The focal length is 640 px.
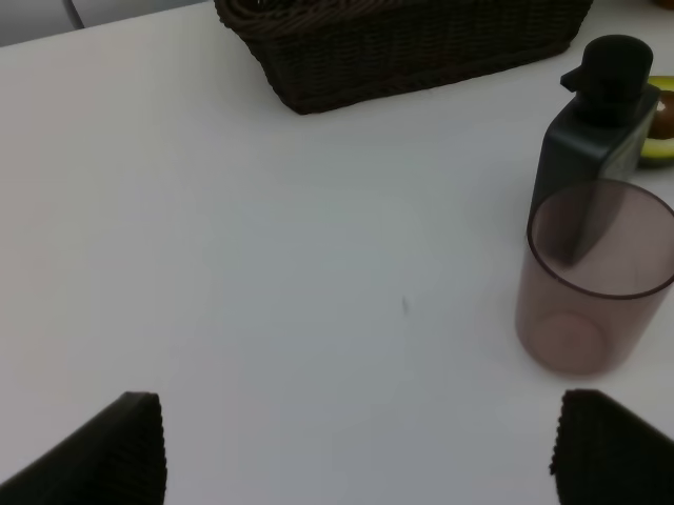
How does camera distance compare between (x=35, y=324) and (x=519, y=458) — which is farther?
(x=35, y=324)

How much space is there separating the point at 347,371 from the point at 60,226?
23.3 centimetres

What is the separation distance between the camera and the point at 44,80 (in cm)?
55.2

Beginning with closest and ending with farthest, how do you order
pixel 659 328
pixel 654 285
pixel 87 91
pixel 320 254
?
pixel 654 285
pixel 659 328
pixel 320 254
pixel 87 91

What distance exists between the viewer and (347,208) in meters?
0.446

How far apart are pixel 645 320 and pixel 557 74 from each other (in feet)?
0.883

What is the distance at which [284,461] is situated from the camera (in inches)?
13.63

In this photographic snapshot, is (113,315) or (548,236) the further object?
(113,315)

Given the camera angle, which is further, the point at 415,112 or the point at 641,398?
the point at 415,112

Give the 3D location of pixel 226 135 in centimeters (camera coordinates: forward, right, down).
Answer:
(49.8, -8.4, -8.9)

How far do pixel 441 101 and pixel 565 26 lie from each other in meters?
0.109

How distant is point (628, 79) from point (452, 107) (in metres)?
0.189

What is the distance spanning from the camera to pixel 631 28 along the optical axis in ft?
1.764

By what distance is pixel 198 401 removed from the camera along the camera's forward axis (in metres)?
0.370

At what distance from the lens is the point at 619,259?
34.4 cm

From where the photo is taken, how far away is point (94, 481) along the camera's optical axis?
3.45 inches

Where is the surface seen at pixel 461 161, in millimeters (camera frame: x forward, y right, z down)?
(465, 91, -64)

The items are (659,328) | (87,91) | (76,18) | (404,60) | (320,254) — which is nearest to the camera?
(659,328)

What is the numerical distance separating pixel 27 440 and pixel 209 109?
27.6cm

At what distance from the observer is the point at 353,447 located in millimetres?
348

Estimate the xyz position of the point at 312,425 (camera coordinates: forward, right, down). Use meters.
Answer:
(0.357, -0.013, 0.098)

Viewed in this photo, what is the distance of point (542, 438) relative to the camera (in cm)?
34.4

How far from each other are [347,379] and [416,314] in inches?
2.37
